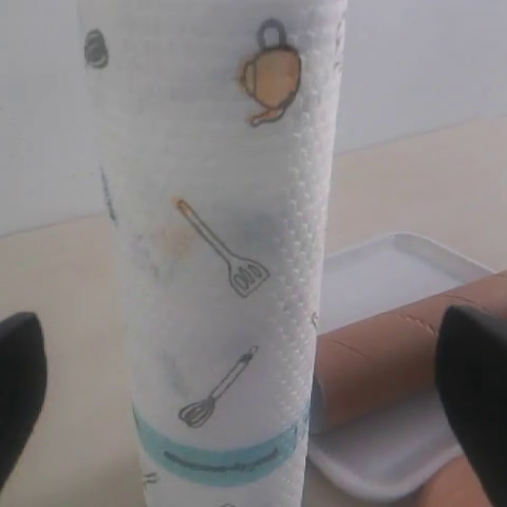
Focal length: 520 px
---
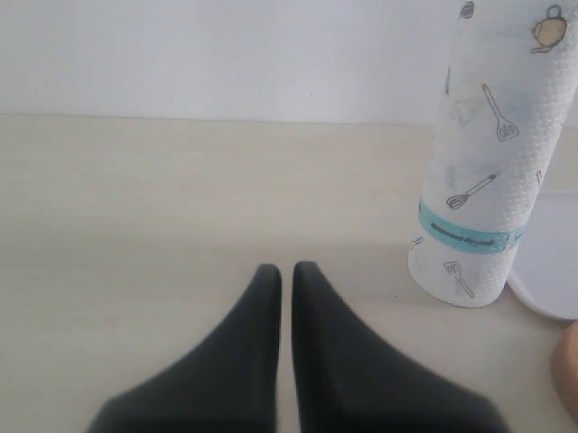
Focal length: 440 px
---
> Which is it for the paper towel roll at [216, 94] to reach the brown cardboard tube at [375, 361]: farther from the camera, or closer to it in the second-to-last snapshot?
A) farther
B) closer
A)
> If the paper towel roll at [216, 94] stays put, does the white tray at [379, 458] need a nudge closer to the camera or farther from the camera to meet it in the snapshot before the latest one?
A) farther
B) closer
B)
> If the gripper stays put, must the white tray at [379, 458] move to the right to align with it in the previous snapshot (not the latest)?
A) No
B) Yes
A)
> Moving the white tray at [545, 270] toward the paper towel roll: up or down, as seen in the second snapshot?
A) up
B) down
A)
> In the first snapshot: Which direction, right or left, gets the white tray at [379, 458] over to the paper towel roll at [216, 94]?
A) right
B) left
B)
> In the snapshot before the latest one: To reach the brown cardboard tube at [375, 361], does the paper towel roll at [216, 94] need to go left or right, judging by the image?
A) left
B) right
B)
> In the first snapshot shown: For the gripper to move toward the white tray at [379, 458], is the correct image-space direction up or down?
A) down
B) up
A)
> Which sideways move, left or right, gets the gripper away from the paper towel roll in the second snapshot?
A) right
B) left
B)
